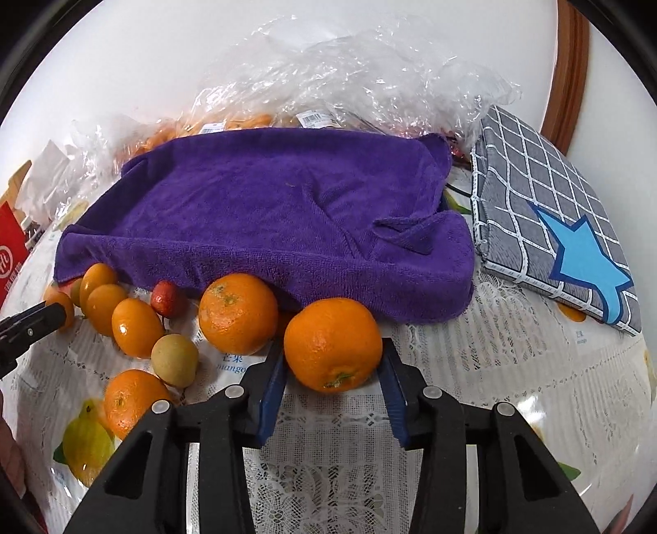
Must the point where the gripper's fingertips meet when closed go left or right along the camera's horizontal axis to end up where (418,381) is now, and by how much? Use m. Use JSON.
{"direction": "right", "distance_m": 0.030}

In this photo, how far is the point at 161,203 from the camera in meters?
0.21

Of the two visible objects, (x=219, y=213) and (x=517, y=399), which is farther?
(x=219, y=213)

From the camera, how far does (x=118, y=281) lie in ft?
0.48

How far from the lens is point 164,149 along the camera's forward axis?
249 millimetres

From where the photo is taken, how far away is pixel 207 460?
45 mm

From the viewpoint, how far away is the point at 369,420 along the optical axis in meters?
0.10

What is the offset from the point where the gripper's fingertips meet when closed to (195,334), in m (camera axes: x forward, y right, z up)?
(0.002, -0.082, 0.003)

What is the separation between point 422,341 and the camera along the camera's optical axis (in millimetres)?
133

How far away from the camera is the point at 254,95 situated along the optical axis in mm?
307

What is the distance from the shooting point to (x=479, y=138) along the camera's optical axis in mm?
238

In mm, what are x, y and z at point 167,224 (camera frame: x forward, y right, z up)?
(188, -148, 49)

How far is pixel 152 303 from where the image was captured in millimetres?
120

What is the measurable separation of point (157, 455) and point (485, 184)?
28.8cm

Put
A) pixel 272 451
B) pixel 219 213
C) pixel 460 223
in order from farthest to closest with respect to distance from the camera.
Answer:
pixel 219 213, pixel 460 223, pixel 272 451

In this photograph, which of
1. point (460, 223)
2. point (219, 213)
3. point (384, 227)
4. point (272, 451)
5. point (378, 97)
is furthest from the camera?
point (378, 97)

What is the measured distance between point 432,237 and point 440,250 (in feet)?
0.05

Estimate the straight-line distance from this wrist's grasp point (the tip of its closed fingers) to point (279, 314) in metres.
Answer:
0.04

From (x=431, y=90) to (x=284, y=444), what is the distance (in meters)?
0.36

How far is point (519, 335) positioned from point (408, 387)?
0.11 metres

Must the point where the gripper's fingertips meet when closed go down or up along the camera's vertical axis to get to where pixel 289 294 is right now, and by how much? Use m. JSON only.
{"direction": "up", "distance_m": 0.028}

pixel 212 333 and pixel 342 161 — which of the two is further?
pixel 342 161

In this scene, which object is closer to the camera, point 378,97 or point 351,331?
point 351,331

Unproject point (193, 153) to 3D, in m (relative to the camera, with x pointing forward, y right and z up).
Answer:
(0.266, -0.183, 0.163)

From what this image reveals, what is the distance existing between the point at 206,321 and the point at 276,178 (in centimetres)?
17.6

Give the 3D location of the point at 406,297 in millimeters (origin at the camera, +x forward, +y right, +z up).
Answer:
(121, 36, -9)

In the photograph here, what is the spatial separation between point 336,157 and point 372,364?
23.4cm
